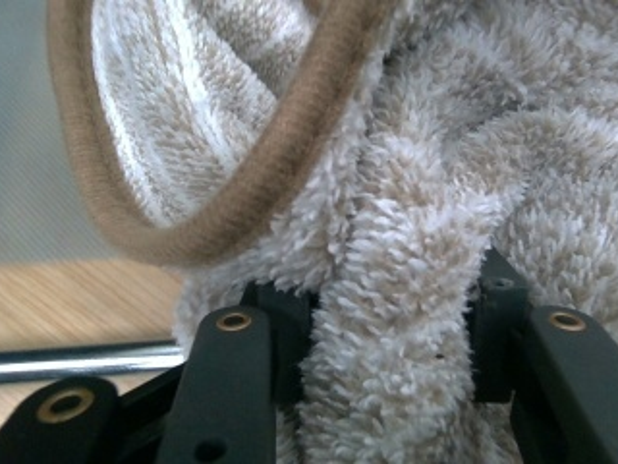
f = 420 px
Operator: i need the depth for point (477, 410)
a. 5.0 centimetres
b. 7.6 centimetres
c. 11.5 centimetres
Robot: b
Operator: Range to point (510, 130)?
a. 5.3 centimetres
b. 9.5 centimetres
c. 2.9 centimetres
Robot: b
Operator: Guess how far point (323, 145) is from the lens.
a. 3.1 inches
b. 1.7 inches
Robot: a
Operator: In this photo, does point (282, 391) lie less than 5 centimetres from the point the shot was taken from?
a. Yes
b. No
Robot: b
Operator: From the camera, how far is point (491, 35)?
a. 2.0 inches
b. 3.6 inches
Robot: b
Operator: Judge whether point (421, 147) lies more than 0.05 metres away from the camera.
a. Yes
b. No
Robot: a
